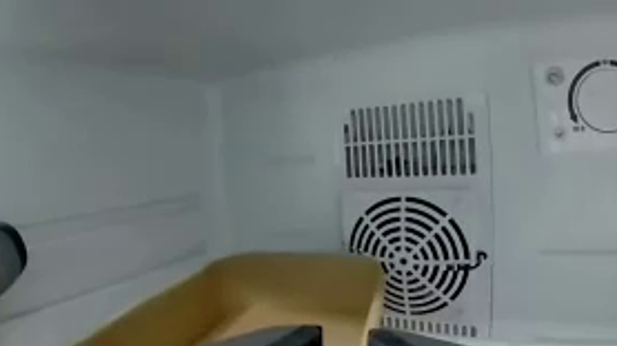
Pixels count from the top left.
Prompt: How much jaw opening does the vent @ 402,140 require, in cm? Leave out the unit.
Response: 4.7

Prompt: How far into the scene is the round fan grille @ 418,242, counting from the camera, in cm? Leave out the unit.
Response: 21.7

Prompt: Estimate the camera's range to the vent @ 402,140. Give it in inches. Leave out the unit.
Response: 8.5

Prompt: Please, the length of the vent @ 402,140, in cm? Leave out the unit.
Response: 8.9

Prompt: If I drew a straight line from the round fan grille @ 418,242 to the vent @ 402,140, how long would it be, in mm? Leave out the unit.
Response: 68

